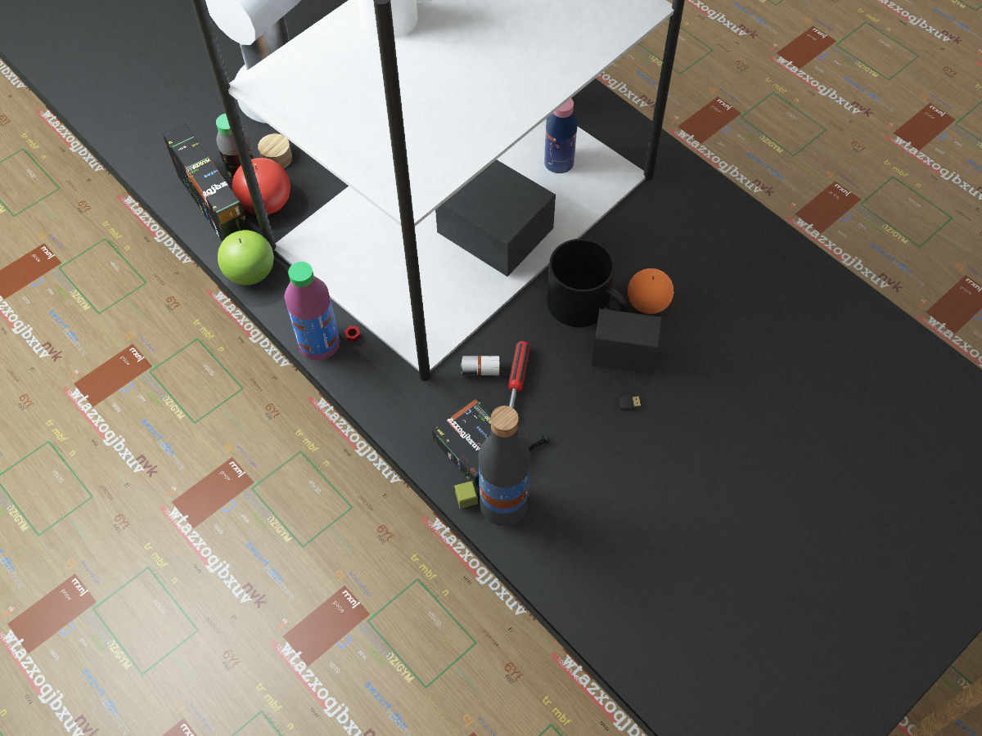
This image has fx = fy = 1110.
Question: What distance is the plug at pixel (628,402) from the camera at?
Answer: approximately 1.47m

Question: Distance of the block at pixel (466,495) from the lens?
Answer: approximately 1.38m

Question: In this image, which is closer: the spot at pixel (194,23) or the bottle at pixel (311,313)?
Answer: the bottle at pixel (311,313)

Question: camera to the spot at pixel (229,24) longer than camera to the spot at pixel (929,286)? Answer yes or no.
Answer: no

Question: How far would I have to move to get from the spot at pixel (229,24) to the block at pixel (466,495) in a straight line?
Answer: approximately 0.76m

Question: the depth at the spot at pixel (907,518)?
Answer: approximately 1.39m

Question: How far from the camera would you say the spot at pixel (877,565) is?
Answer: approximately 1.36m

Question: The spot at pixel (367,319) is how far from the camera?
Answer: approximately 1.54m

